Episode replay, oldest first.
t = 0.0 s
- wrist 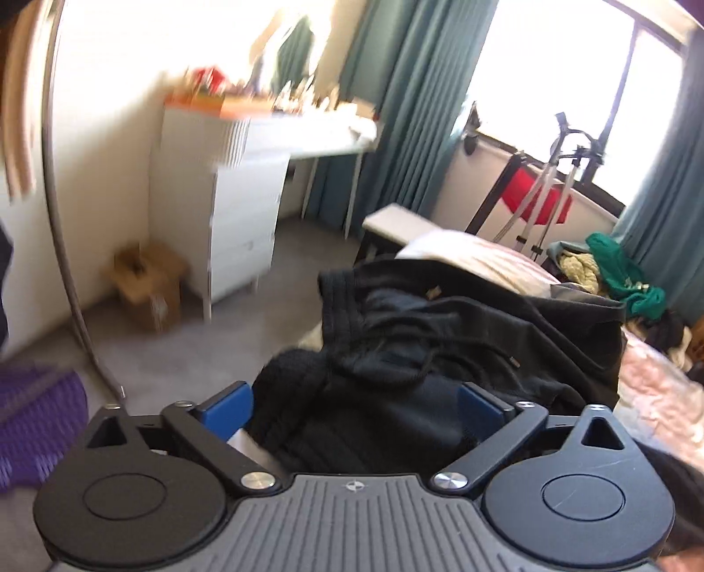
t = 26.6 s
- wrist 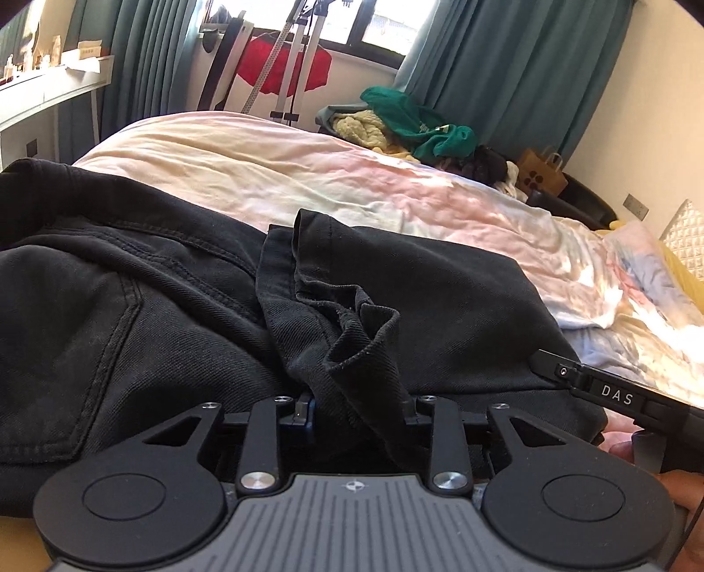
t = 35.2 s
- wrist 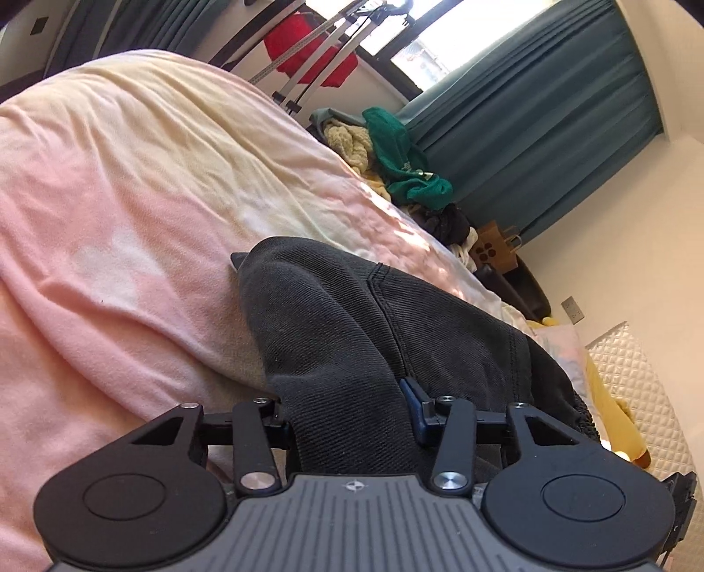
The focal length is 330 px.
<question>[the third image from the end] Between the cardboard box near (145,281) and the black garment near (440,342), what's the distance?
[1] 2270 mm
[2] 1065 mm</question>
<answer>2</answer>
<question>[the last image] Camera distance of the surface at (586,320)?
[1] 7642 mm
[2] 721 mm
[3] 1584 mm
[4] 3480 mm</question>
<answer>3</answer>
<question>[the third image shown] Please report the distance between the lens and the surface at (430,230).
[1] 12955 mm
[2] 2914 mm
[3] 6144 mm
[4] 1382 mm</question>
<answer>4</answer>
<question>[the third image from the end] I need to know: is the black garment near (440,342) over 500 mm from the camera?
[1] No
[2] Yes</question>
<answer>1</answer>
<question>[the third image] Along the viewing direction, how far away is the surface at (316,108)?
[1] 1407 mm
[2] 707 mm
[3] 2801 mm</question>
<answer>1</answer>
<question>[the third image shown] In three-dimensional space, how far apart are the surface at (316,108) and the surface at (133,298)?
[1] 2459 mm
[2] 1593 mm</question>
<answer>2</answer>
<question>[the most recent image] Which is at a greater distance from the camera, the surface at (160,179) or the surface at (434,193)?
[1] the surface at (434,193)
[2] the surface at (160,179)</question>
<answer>1</answer>
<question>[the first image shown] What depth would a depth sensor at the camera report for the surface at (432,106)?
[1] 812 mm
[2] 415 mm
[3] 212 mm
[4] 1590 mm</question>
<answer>4</answer>
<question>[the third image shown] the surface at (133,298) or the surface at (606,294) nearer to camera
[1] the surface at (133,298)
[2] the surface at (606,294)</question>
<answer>1</answer>
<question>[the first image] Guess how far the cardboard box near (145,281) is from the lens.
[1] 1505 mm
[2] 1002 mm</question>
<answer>2</answer>
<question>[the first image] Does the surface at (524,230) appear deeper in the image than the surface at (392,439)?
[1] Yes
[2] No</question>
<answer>1</answer>
